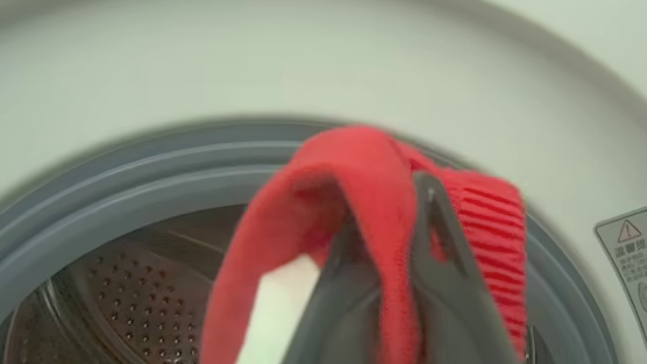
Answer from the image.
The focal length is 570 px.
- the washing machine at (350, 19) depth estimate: 0.21 meters
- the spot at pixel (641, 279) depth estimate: 0.25 meters
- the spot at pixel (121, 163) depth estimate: 0.23 meters
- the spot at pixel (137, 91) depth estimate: 0.22 meters
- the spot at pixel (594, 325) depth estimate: 0.25 meters
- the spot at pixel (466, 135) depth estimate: 0.22 meters
